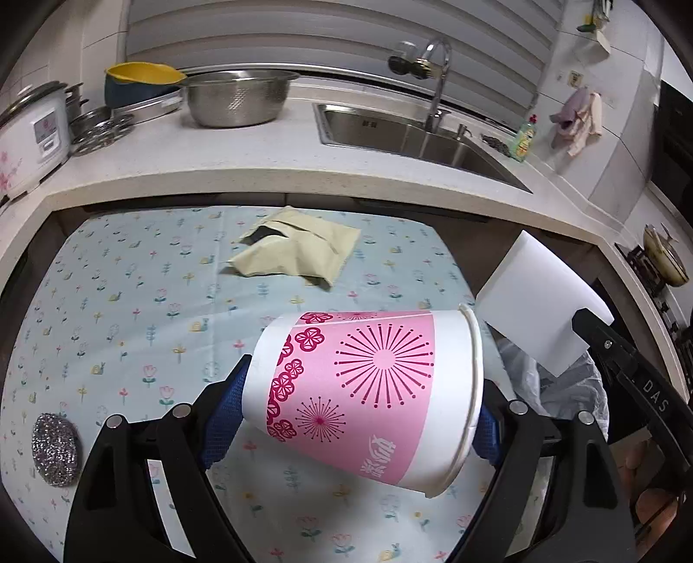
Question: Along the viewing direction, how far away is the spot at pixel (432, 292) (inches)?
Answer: 13.0 inches.

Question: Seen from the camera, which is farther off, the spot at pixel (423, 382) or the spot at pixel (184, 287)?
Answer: The spot at pixel (184, 287).

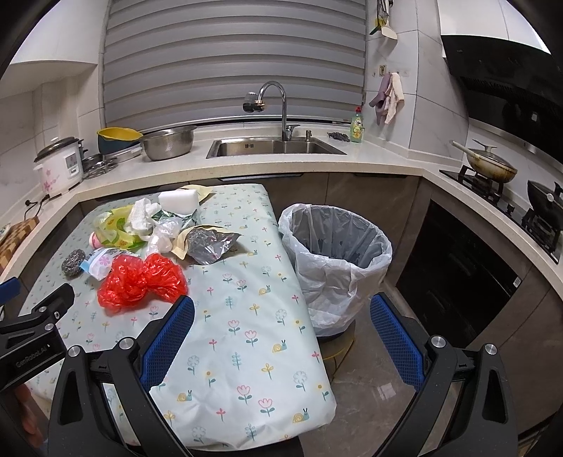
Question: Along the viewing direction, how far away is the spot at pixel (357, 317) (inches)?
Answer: 43.7 inches.

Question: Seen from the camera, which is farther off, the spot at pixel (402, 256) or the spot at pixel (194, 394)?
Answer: The spot at pixel (402, 256).

